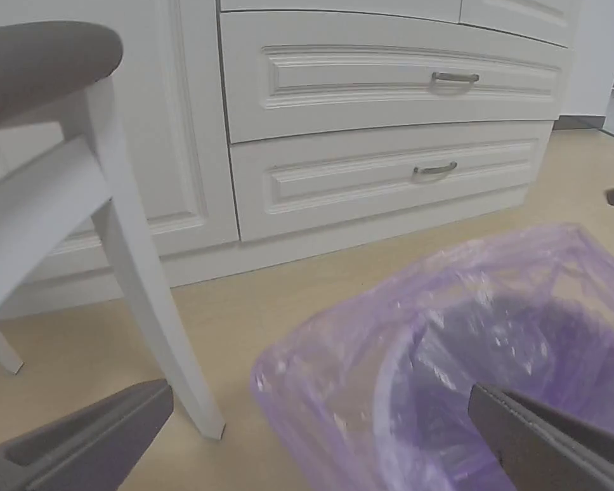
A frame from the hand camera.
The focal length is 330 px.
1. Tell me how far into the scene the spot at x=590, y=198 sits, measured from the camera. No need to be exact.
approximately 90 cm
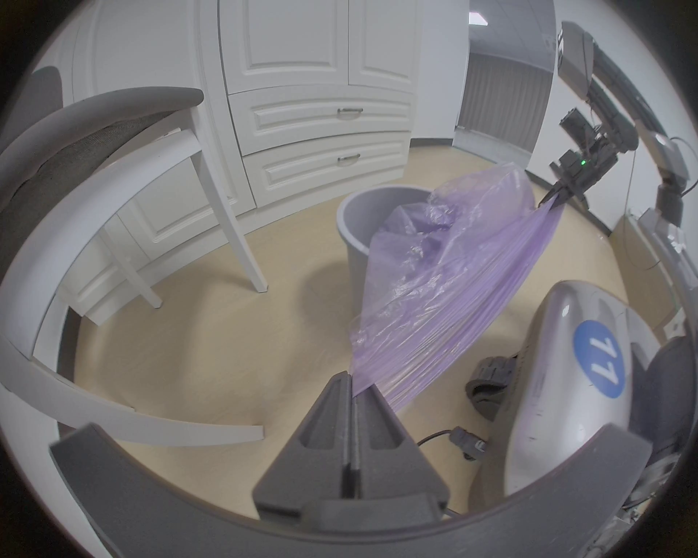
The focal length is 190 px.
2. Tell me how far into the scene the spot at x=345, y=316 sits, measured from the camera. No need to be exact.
approximately 43 cm
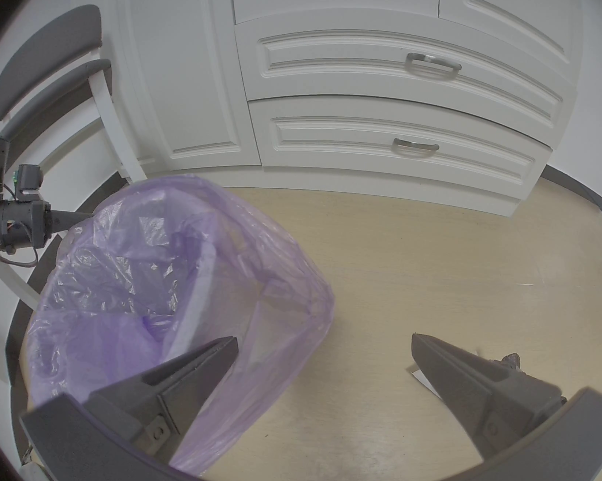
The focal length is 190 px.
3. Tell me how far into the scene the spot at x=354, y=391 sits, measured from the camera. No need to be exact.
approximately 22 cm
